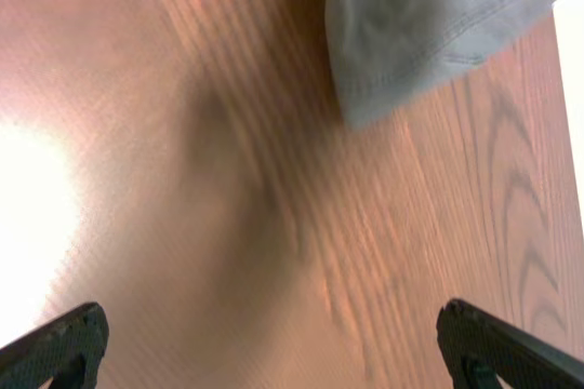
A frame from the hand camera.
**For the fingertips to meet the wrinkled grey shorts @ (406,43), what sideways, vertical and forward/back shift is required?
[A] right: 9.5 centimeters, up: 6.0 centimeters, forward: 19.9 centimeters [B] left: 9.5 centimeters, up: 6.0 centimeters, forward: 19.9 centimeters [C] left: 9.5 centimeters, down: 6.0 centimeters, forward: 19.9 centimeters [D] right: 9.5 centimeters, down: 6.0 centimeters, forward: 19.9 centimeters**
[A] right: 9.5 centimeters, up: 6.0 centimeters, forward: 19.9 centimeters

